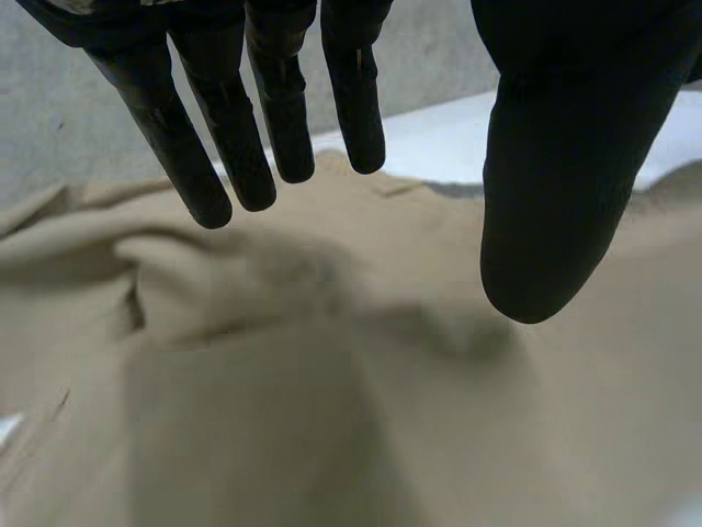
What's the depth to point <88, 118>?
roughly 0.599 m
How far does the camera sit from point <461, 51>?
roughly 0.831 m
What's the distance to point <14, 150> from the camera position?
roughly 0.575 m
What depth does the camera see point <52, 136> at?
roughly 0.588 m
Judging from the image, how far is point <14, 150> from point <83, 81>?
roughly 0.131 m
Find the depth of point <407, 24>.
roughly 0.762 m
Would point <111, 161> be more than 0.3 m from the camera in this shot? Yes or no?
yes
the camera and point <83, 81> more than 0.8 m apart? Yes or no?
no
